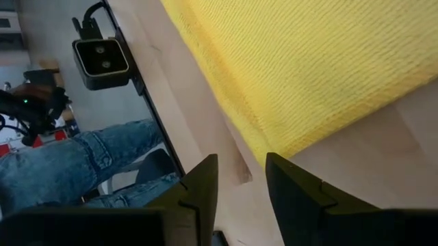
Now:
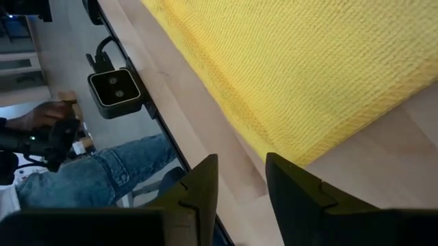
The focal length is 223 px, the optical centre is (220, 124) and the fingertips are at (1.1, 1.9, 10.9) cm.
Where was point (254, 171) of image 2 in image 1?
[239, 156]
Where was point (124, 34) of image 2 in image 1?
[116, 2]
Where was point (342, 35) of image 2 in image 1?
[346, 25]
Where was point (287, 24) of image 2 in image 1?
[291, 7]
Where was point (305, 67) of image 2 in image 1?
[305, 54]
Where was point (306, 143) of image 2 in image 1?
[294, 132]
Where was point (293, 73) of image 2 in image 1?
[292, 60]
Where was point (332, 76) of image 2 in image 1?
[331, 66]
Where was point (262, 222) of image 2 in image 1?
[241, 208]
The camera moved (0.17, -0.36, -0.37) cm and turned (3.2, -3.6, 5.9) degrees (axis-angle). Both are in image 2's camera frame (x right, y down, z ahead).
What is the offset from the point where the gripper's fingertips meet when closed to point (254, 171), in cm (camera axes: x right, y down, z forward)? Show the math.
Same point in image 1: (239, 156)
Lens distortion: small
With the camera's turn undone = (239, 156) rotated by (-3.2, 3.6, -5.9) degrees = (257, 166)
Shift in y = 166 - 171 = -5 px, too small to triangulate
Depth ≈ 16.4 cm
Right of the camera = (x - centre x) · depth / focal length = (254 - 220) · 16.4 / 223 = 2.5 cm
Down from the camera = (y - centre y) · depth / focal length = (171 - 124) · 16.4 / 223 = 3.5 cm
From the fingertips = (right, down, depth) - fingertips = (2.5, 3.5, 16.4) - (1.1, 1.9, 10.9) = (1.4, 1.6, 5.5) cm
Is that point where the fingertips would close? no
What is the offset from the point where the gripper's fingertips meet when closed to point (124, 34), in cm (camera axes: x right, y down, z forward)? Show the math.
Same point in image 1: (116, 2)
Lens distortion: small
With the camera's turn undone = (116, 2) rotated by (-3.2, 3.6, -5.9) degrees = (124, 31)
Shift in y = 31 - 34 = -3 px, too small to triangulate
Depth ≈ 26.3 cm
Right of the camera = (x - centre x) · depth / focal length = (124 - 220) · 26.3 / 223 = -11.3 cm
Down from the camera = (y - centre y) · depth / focal length = (34 - 124) · 26.3 / 223 = -10.6 cm
From the fingertips = (right, down, depth) - fingertips = (-11.3, -10.6, 26.3) - (1.1, 1.9, 10.9) = (-12.4, -12.5, 15.4) cm
Is that point where the fingertips would close? no
